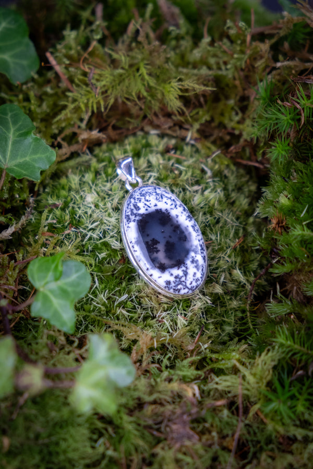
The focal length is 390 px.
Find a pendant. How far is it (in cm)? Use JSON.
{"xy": [161, 236], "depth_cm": 12.6}
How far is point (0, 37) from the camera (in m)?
0.132
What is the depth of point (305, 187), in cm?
11.9
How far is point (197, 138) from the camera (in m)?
0.157
